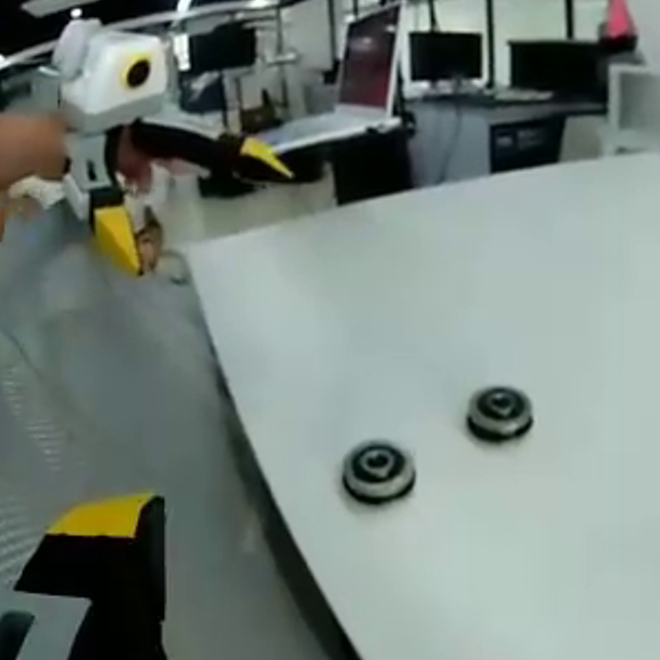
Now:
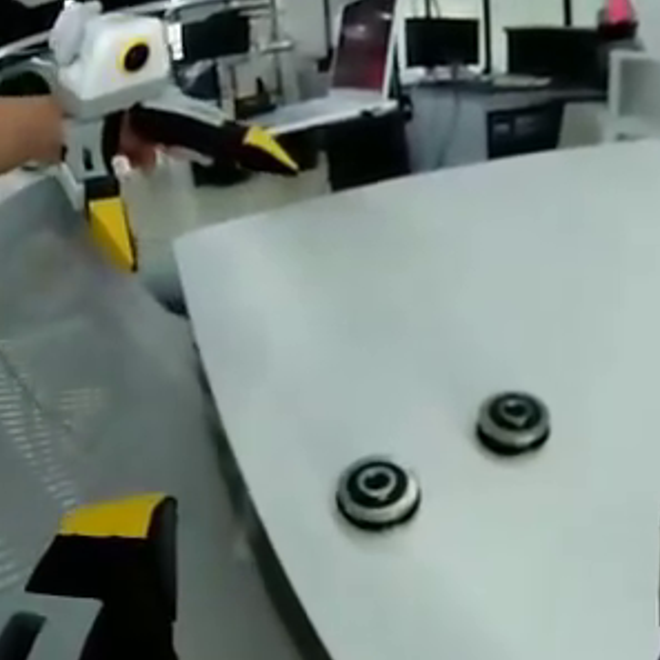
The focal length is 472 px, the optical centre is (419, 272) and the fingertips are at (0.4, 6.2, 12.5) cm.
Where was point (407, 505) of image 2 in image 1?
[404, 482]
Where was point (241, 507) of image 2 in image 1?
[256, 504]
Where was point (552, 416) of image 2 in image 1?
[534, 407]
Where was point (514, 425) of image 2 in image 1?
[500, 415]
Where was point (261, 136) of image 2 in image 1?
[261, 149]
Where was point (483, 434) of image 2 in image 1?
[472, 423]
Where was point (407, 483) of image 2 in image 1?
[404, 464]
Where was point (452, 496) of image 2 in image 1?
[444, 478]
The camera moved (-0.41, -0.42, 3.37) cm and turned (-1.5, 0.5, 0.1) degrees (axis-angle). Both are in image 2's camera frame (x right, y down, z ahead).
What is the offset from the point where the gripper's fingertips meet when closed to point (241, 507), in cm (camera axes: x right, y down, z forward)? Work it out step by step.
Same point in image 1: (256, 504)
Lens distortion: too large to triangulate
Depth by eye ≈ 23.6 cm
Right of the camera ≈ -10.4 cm
Down from the camera ≈ 13.7 cm
From the fingertips = (right, down, depth) - fingertips = (-10.4, 13.7, 23.6) - (0.4, 6.2, 12.5) = (-10.8, 7.5, 11.1) cm
Between the fingers? no
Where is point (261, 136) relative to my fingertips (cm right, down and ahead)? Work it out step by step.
Same point in image 1: (261, 149)
Lens distortion: too large to triangulate
Depth by eye ≈ 30.4 cm
Right of the camera ≈ -11.0 cm
Down from the camera ≈ -9.4 cm
From the fingertips = (right, down, depth) - fingertips = (-11.0, -9.4, 30.4) - (0.4, 6.2, 12.5) = (-11.4, -15.6, 17.9) cm
Between the fingers? no
